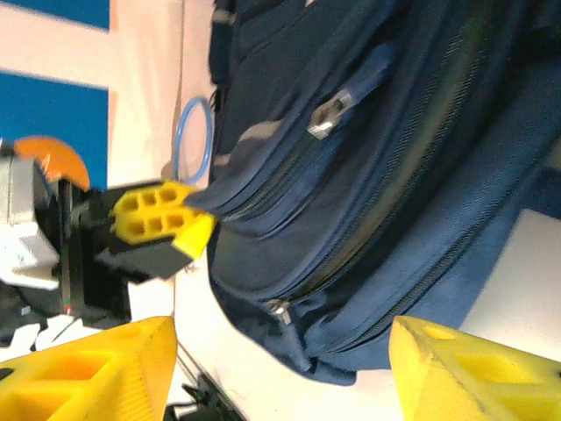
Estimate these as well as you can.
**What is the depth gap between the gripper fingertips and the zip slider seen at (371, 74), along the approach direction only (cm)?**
7.6 cm.

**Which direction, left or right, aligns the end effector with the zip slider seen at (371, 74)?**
Right.

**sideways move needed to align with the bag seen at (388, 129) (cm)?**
Right: 4.0 cm.

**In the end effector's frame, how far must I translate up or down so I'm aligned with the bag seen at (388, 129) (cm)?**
Up: 4.1 cm.

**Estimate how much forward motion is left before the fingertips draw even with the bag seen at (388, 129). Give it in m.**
0.064 m.

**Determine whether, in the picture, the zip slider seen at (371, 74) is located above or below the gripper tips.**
Above.

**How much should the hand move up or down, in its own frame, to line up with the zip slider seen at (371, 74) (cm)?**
Up: 6.0 cm.

